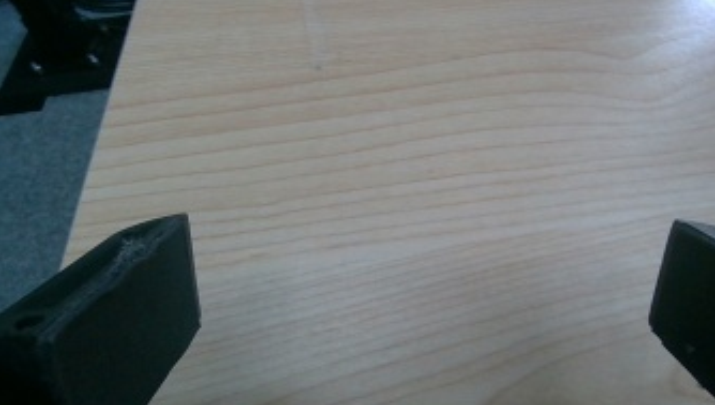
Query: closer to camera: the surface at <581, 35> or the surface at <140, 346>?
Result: surface at <140, 346>
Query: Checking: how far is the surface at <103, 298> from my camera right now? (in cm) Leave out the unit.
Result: 6.4
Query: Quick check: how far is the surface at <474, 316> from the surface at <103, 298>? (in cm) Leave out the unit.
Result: 8.7
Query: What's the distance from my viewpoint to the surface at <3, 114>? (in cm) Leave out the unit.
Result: 103.2
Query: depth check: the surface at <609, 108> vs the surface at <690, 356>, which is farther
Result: surface at <609, 108>
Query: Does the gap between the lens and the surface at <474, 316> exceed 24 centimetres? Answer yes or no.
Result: no
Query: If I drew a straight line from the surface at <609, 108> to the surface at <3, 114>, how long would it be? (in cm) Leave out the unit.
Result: 122.2
